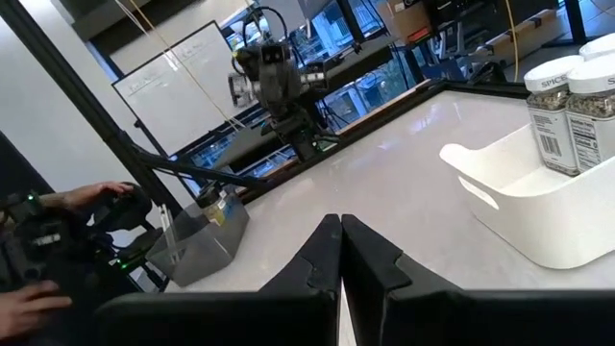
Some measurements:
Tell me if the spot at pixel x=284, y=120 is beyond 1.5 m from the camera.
no
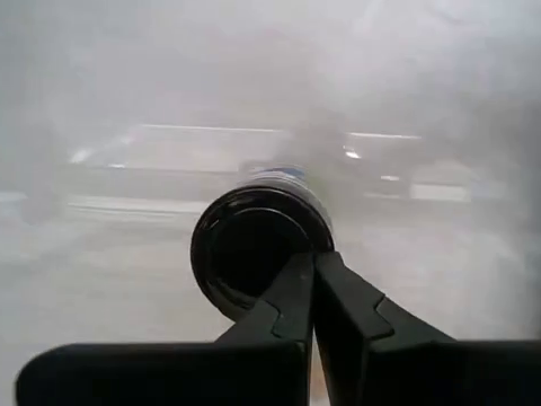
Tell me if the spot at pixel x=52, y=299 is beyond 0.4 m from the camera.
no
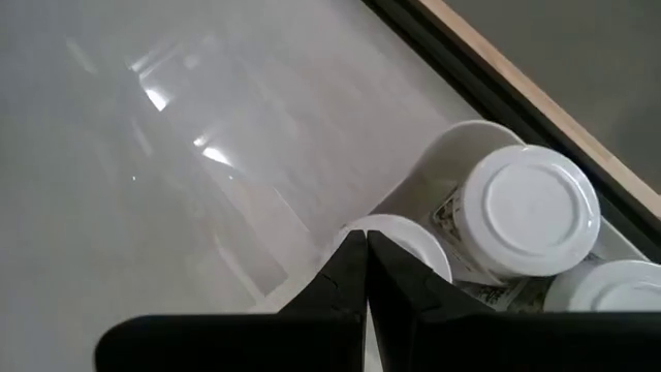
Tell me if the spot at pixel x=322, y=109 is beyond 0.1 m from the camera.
yes
